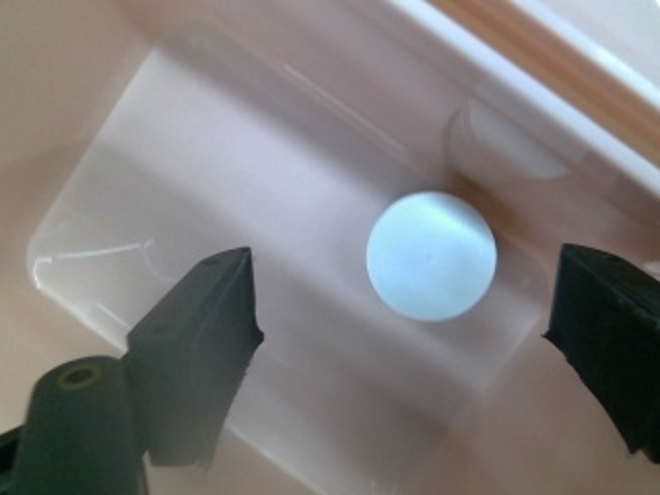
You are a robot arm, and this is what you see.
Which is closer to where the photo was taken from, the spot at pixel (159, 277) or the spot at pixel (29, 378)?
The spot at pixel (29, 378).

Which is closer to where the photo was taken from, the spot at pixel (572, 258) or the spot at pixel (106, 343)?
The spot at pixel (572, 258).

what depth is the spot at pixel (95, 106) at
198 mm.

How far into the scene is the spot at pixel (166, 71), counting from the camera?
198 mm.

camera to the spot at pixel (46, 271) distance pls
213 mm.

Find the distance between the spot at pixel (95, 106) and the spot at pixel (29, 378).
112 mm.

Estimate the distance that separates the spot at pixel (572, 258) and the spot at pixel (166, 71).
180 mm.

